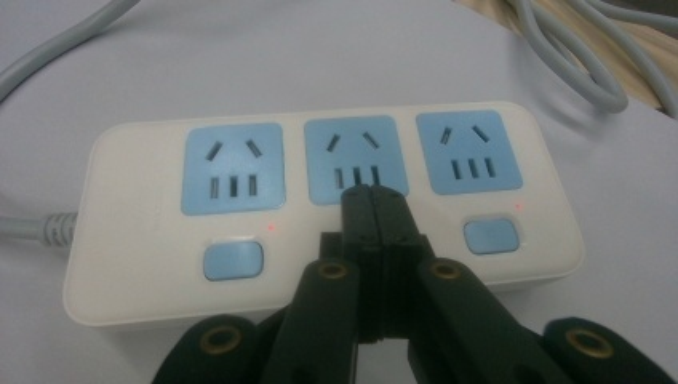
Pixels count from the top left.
What depth would a depth sensor at the camera report for the power strip at 144,232?
(A) 0.064 m
(B) 0.111 m
-> B
Is the spot at 82,284 or is the spot at 653,288 the farther one from the camera?
(A) the spot at 653,288
(B) the spot at 82,284
-> A
Could you estimate how far the spot at 637,272 is from the camera?
(A) 0.634 m
(B) 0.303 m
(C) 0.145 m
-> C
Which is the more distant of the spot at 40,112 and the spot at 373,196?
(A) the spot at 373,196
(B) the spot at 40,112
-> B
Next: the spot at 638,272 or the spot at 207,306, which is closer to the camera?
(A) the spot at 207,306
(B) the spot at 638,272
-> A
